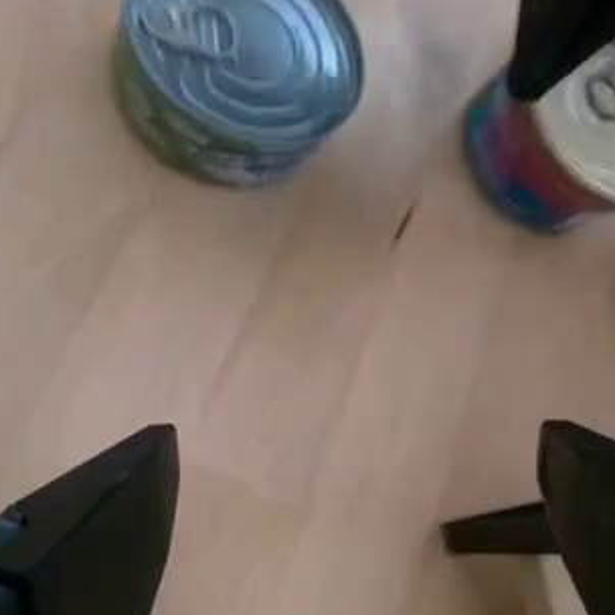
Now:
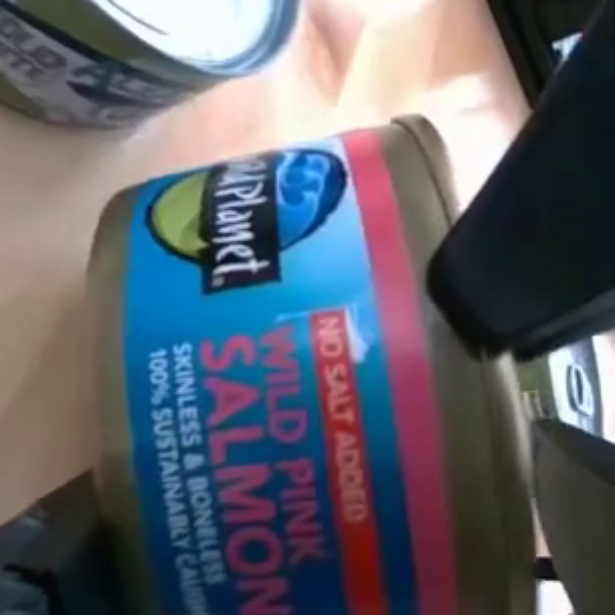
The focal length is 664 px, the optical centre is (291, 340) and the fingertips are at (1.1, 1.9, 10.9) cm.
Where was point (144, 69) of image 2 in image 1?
[270, 151]
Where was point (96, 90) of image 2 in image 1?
[255, 166]
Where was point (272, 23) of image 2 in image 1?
[350, 74]
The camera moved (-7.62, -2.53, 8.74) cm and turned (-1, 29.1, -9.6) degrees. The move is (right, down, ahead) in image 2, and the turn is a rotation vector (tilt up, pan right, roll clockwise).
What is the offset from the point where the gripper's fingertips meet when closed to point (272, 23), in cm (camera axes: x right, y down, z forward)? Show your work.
Same point in image 1: (350, 74)
Lens distortion: small
Corrected for the turn = (350, 74) rotated by (1, -29.1, 9.6) degrees = (47, 25)
Shift in x = 47 - 272 = -225 px
Pixels from centre = 47 - 291 = -244 px
Depth = (focal length * move right - pixels from centre * move ahead) / shift = (664 * (-7.62) - (-244) * 8.74) / (-225) = (-5059.68 - (-2132.56)) / (-225) = -2927.12 / (-225) = 13.0 cm
Right of the camera = (x - centre x) * depth / focal length = (272 - 291) * 13.0 / 664 = -0.4 cm
Down from the camera = (y - centre y) * depth / focal length = (23 - 340) * 13.0 / 664 = -6.2 cm
Offset = (right, down, depth) - fingertips = (-0.4, -6.2, 13.0) - (1.1, 1.9, 10.9) = (-1.5, -8.1, 2.1) cm
Would closing now pinch that exact spot? no
